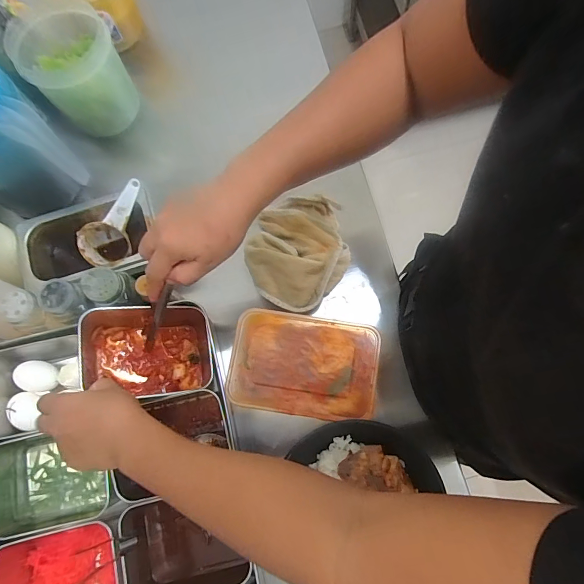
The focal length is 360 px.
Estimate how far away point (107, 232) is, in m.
0.442
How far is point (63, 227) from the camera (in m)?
0.446
